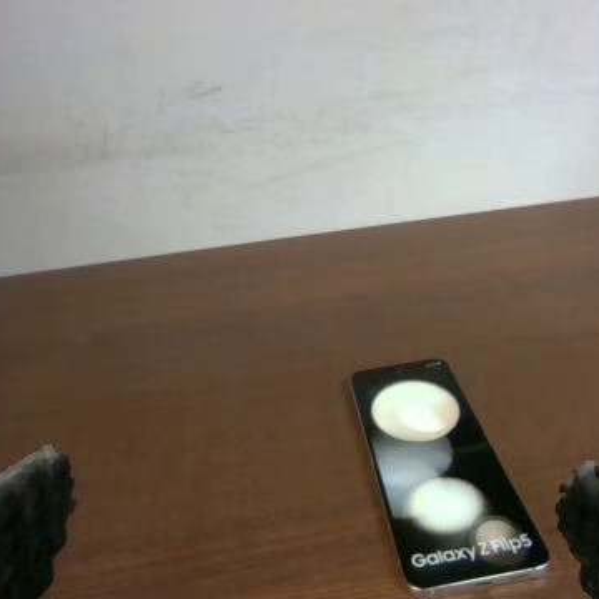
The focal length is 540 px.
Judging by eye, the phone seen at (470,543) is 26.4 centimetres from the camera.
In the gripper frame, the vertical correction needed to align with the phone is 15.1 centimetres down.
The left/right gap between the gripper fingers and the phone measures 7.0 centimetres to the right.
